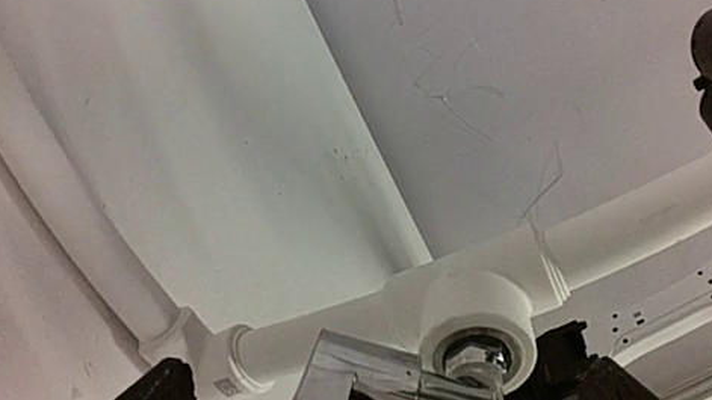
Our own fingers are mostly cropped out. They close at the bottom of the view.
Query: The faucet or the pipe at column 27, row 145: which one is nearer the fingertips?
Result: the faucet
